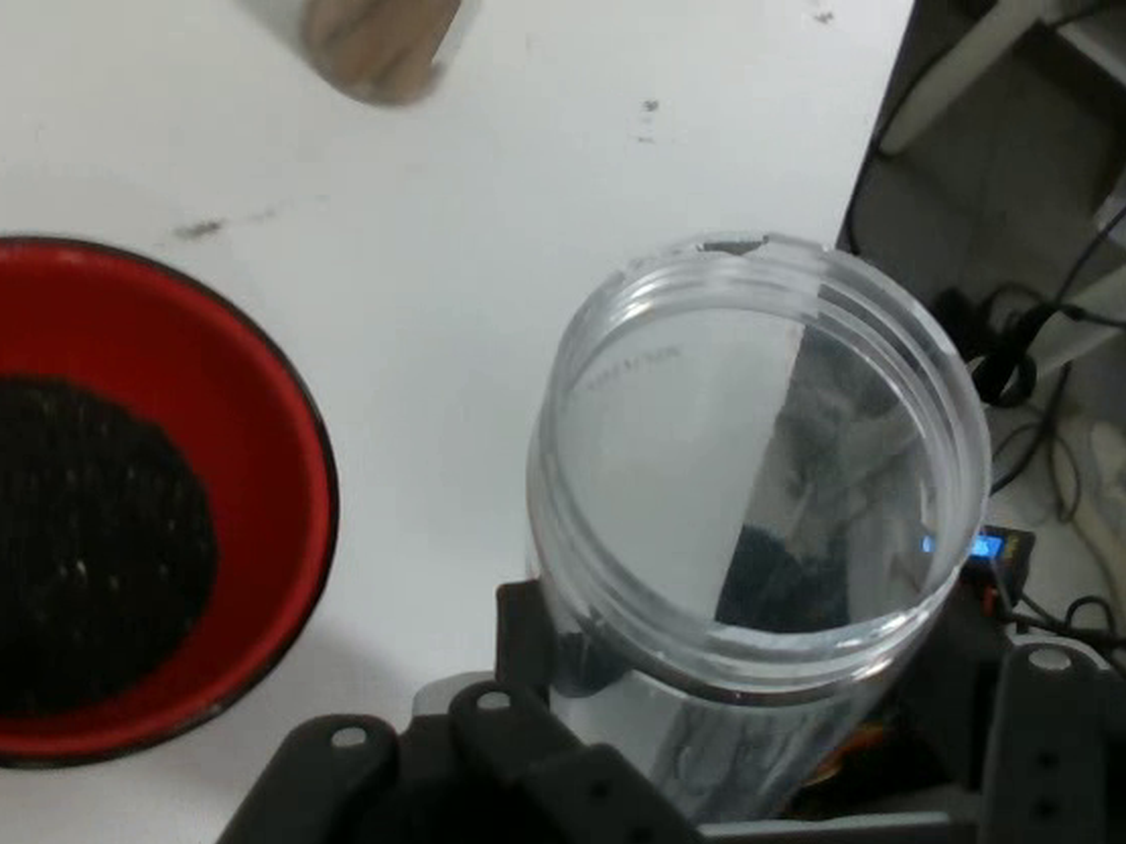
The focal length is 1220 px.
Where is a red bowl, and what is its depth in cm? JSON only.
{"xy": [291, 437], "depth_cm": 37.3}
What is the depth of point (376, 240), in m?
0.476
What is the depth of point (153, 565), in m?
0.379
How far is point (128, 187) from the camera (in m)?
0.442
